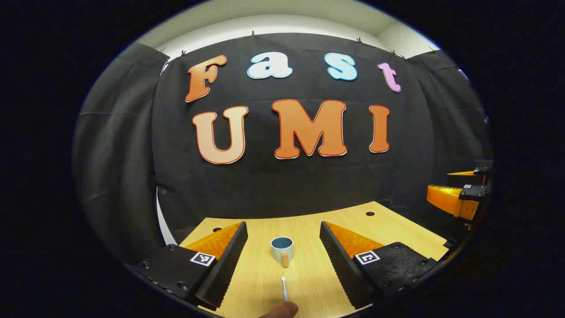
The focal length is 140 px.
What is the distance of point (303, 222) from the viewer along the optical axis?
25.99 inches

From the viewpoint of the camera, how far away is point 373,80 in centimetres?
61.4

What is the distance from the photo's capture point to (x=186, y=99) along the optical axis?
0.630m

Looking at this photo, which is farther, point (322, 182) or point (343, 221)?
point (322, 182)

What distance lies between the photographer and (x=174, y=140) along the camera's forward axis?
0.643 meters

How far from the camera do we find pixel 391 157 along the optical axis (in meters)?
0.700

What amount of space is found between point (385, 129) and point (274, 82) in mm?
708

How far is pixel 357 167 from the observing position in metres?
0.709

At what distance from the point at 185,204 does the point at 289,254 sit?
27.29 inches

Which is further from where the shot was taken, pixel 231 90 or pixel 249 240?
pixel 231 90

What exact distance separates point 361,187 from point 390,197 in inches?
12.30

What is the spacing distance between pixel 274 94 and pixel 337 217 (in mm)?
792

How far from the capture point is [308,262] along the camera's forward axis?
1.200 ft

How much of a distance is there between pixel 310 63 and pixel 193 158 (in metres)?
0.908

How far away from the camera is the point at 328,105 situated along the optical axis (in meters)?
0.647

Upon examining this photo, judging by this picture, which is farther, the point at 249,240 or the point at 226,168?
the point at 226,168

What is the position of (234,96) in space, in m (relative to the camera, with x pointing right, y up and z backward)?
(-0.250, 0.395, -0.636)

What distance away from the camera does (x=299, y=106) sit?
2.127ft

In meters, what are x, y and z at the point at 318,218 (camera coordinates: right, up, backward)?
(0.191, -0.339, -0.683)

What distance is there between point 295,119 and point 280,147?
175 millimetres

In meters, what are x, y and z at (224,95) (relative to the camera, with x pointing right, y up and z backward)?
(-0.308, 0.409, -0.634)
